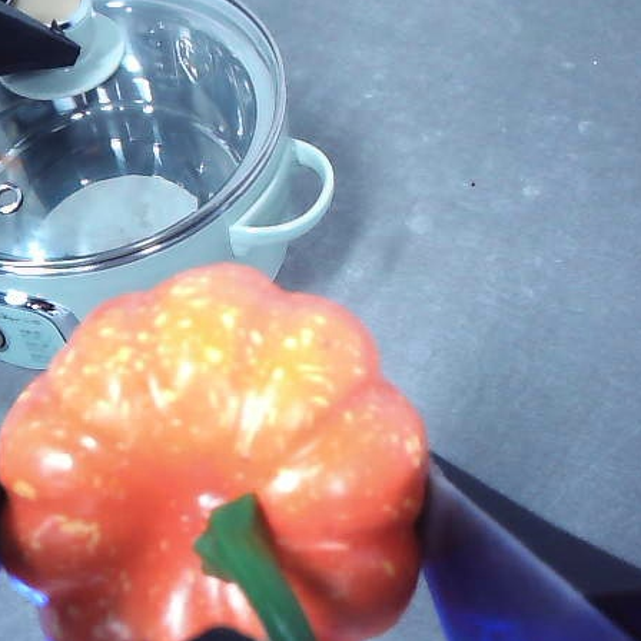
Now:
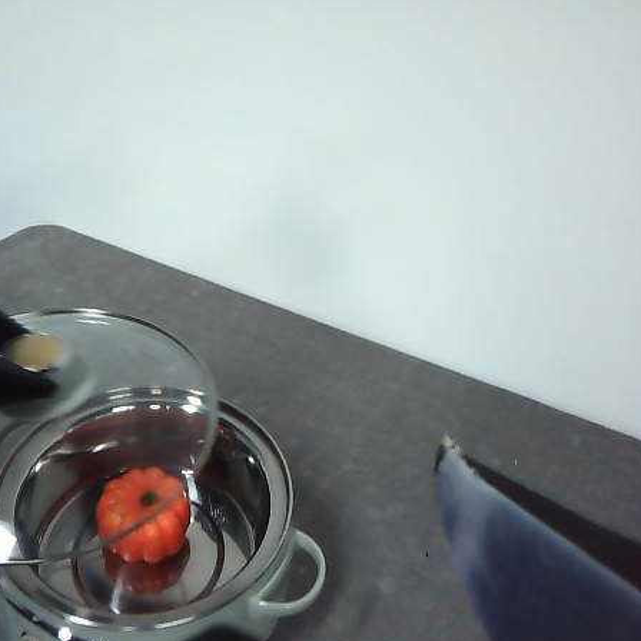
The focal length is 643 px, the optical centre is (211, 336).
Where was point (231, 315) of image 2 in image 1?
out of view
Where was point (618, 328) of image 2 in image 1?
out of view
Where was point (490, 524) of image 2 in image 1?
on the gripper
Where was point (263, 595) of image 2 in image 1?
[248, 221]
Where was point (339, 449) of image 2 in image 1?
[359, 75]
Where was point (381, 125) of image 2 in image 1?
out of view
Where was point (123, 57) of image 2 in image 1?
out of view
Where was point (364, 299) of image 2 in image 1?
out of view
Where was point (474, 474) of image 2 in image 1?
on the gripper
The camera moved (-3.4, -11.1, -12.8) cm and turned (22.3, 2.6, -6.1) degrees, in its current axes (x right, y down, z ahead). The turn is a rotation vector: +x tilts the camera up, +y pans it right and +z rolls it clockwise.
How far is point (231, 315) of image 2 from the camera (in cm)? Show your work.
In image 1: out of view, so can't triangulate
Depth ~ 93.3 cm
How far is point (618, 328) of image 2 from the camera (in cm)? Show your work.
In image 1: out of view, so can't triangulate
Depth ~ 70.8 cm
